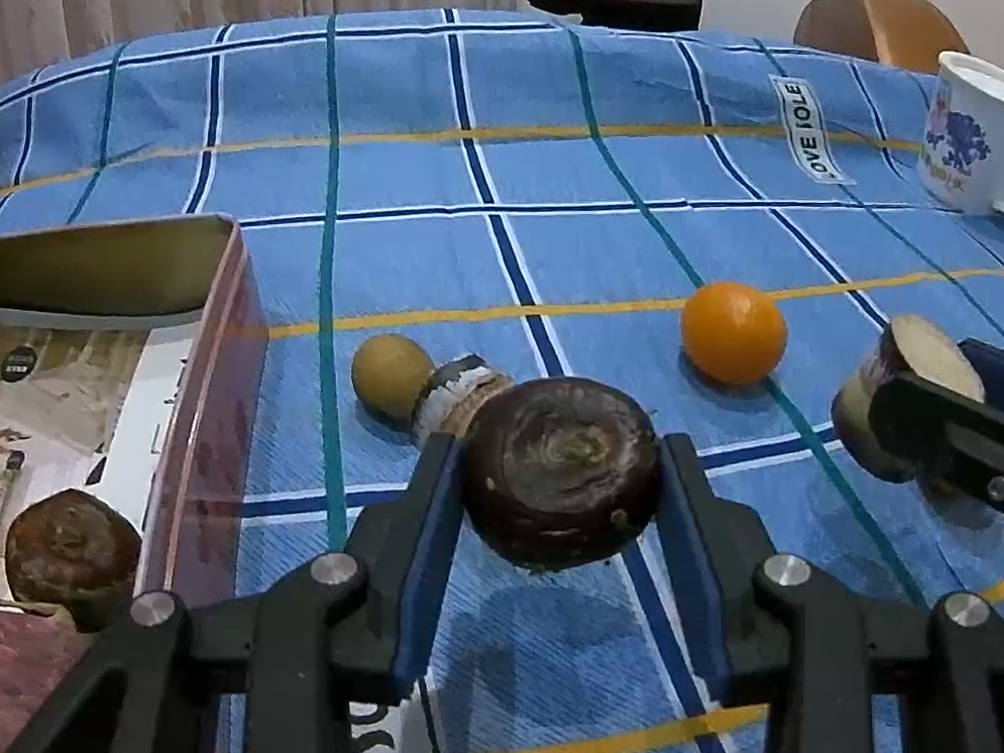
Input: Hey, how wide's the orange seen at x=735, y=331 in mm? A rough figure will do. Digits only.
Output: 37
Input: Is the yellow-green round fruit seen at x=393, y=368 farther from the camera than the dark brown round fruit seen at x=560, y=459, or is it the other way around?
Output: yellow-green round fruit
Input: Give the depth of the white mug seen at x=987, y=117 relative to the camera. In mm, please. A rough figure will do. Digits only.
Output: 327
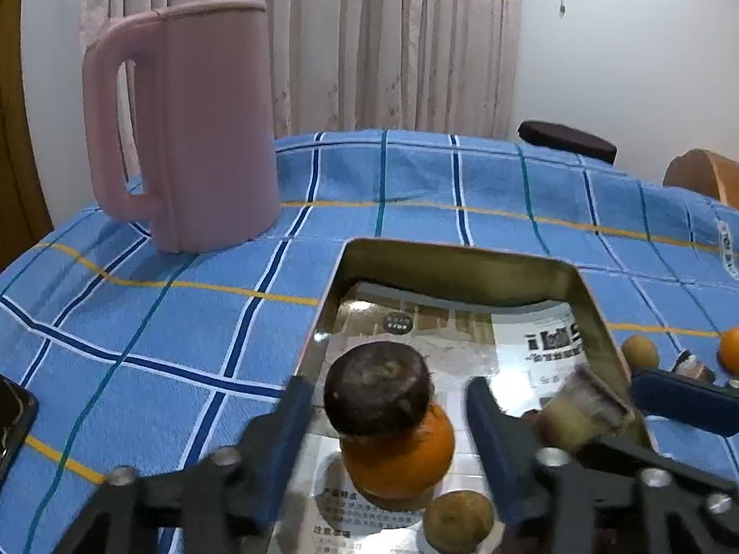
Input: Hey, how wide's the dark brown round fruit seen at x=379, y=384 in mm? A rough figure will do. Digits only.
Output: 34
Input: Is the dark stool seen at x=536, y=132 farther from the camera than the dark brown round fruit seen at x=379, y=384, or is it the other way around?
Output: dark stool
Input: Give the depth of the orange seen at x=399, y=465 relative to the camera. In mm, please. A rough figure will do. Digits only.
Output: 120
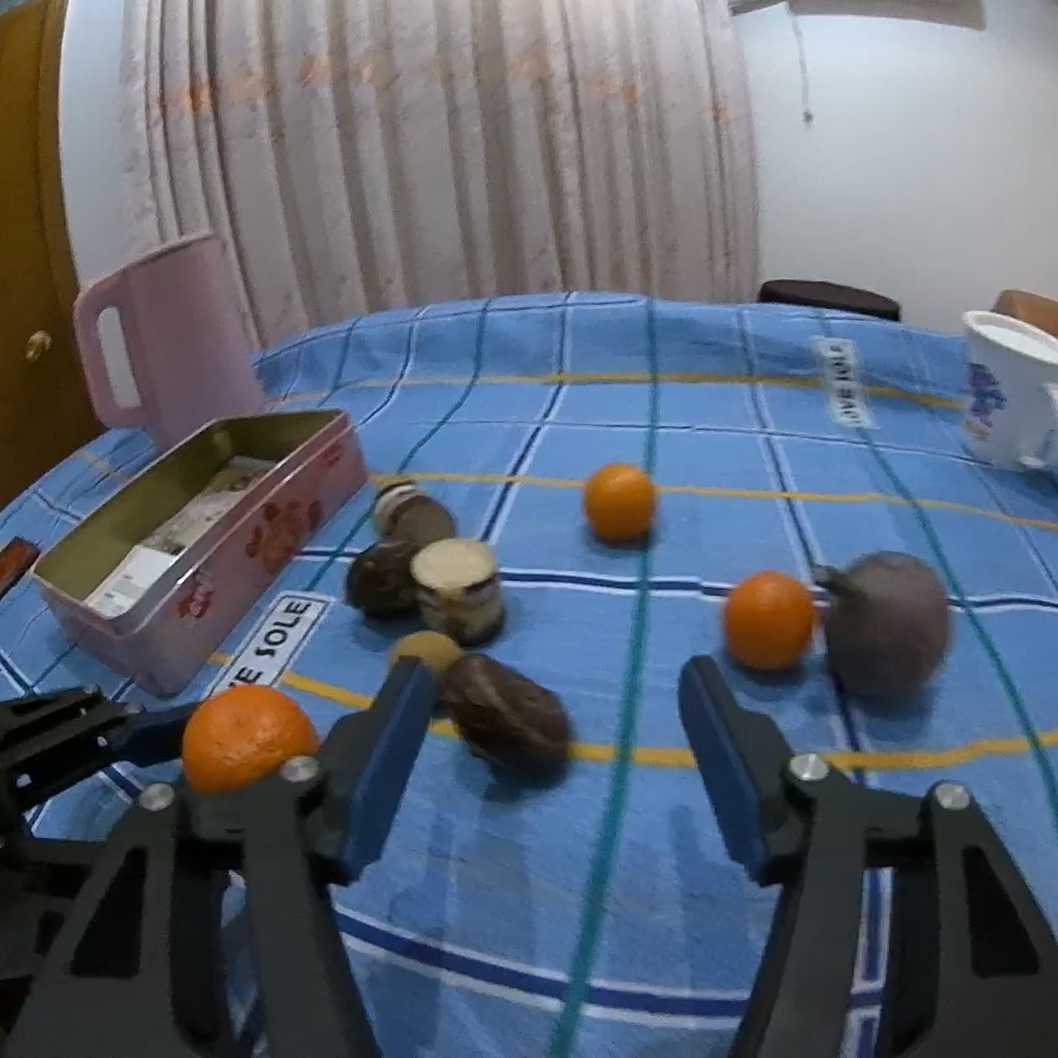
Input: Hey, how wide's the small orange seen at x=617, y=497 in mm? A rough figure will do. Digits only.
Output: 32
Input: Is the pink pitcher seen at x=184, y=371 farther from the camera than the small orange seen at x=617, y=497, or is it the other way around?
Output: pink pitcher
